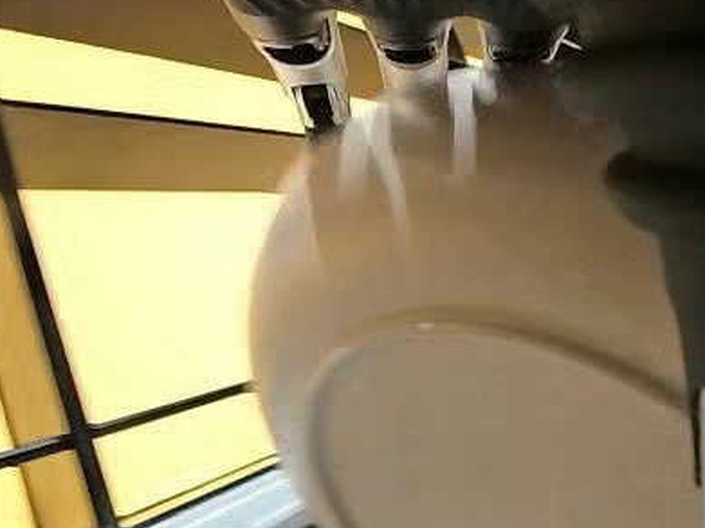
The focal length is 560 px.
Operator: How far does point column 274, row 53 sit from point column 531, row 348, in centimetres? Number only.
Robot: 7.9
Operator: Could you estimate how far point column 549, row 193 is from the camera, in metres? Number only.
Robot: 0.094
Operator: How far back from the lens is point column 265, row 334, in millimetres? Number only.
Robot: 140
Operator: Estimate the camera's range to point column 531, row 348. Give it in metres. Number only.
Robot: 0.099
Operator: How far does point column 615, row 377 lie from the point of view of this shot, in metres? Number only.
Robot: 0.093
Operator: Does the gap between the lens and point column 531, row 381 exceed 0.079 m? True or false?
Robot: true
